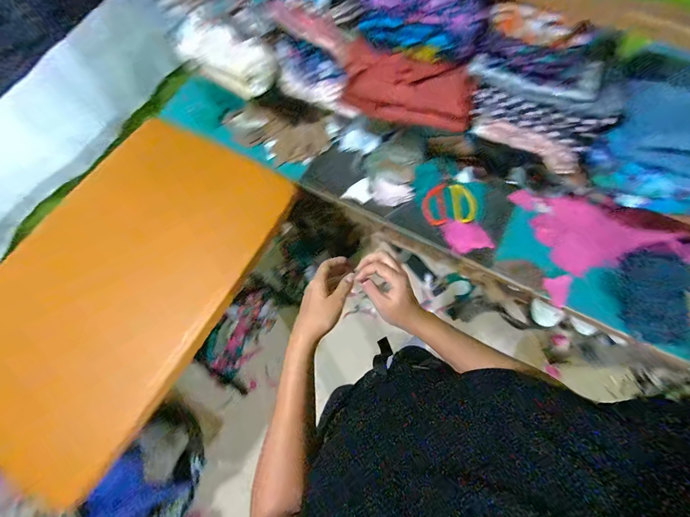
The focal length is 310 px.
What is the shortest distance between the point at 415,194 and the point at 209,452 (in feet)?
3.874

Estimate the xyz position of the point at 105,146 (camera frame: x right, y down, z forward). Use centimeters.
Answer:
(-72.0, -33.6, 93.8)

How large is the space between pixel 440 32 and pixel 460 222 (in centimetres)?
42.4

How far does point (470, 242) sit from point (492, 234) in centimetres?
7.4

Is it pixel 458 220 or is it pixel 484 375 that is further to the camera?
pixel 458 220

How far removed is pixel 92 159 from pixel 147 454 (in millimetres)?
885

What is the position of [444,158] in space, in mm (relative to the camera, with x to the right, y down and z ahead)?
(261, -264, 819)

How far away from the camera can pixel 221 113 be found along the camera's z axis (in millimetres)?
915

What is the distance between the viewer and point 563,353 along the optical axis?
1.214 metres

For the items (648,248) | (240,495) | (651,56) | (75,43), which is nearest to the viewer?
(651,56)

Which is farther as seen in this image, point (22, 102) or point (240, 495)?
point (240, 495)

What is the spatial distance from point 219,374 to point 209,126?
928 mm

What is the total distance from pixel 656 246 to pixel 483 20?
26.98 inches

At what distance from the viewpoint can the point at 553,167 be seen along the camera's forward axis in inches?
21.36

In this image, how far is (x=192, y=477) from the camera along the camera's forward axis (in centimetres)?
106.6

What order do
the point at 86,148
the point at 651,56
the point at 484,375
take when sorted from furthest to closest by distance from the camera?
the point at 86,148
the point at 651,56
the point at 484,375

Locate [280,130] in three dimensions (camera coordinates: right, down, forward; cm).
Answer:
(-18.2, -36.0, 88.0)

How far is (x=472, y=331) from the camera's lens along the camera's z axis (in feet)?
4.265

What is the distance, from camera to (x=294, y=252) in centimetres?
143.4

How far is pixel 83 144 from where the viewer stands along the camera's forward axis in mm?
901

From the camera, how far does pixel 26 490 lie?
67.9cm

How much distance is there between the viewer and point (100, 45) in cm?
86.0

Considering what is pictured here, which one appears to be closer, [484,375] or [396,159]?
[484,375]
